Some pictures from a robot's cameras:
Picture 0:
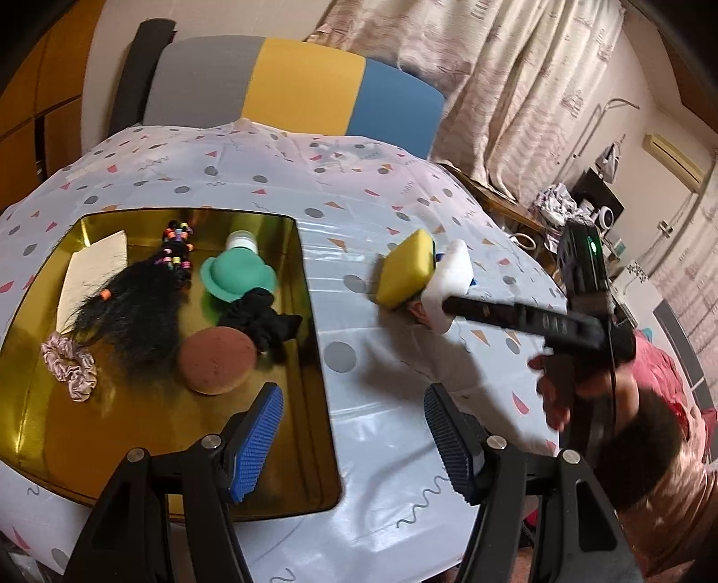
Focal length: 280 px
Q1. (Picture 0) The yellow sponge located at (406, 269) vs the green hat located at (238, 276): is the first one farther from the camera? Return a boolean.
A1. true

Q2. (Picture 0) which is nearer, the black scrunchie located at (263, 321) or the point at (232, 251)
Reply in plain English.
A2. The black scrunchie located at (263, 321) sits closer.

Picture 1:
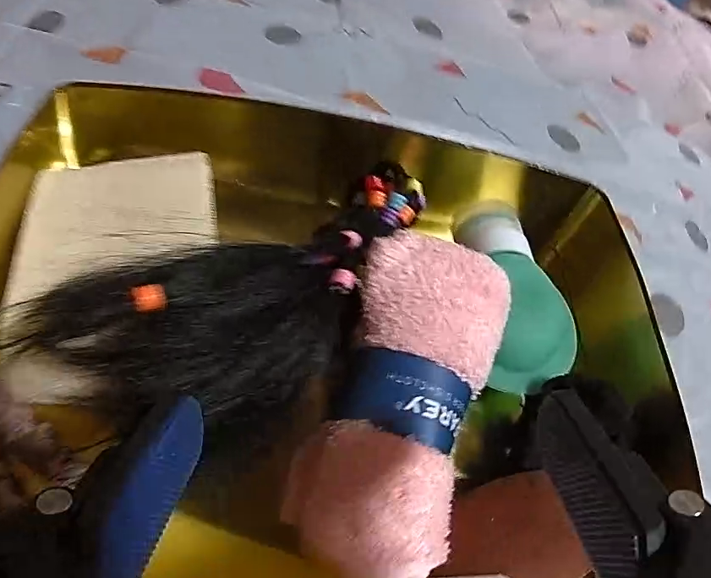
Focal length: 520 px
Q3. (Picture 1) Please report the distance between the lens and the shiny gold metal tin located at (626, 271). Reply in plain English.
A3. 21.9 cm or so.

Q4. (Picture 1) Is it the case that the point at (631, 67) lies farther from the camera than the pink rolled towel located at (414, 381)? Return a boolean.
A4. true

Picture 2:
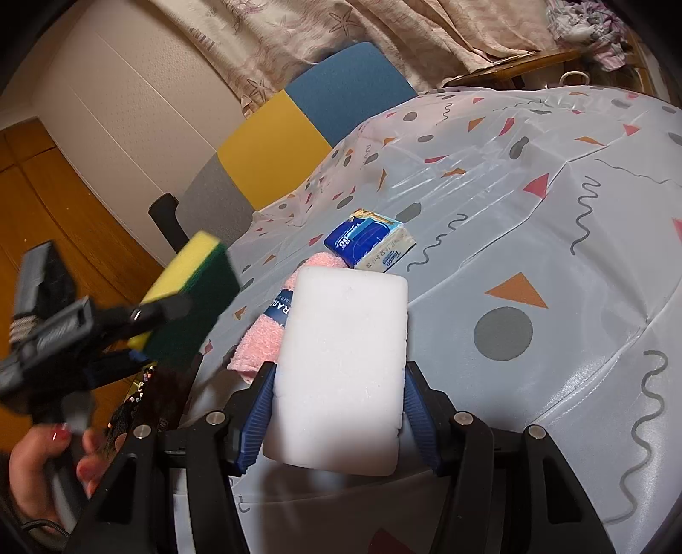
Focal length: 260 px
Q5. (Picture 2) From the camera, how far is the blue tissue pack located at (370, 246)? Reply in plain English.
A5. The depth is 19.5 cm.

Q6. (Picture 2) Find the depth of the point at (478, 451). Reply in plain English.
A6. About 5.7 cm.

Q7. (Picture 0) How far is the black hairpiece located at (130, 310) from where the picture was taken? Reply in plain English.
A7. 14.5 cm, roughly.

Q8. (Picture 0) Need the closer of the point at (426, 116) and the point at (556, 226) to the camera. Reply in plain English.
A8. The point at (426, 116).

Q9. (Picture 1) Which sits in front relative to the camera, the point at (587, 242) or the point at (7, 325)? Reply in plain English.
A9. That's the point at (7, 325).

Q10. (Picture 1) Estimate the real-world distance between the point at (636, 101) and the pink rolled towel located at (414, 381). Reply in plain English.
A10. My estimate is 51.4 cm.

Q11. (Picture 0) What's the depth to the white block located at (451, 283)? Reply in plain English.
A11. 24.6 cm, roughly.

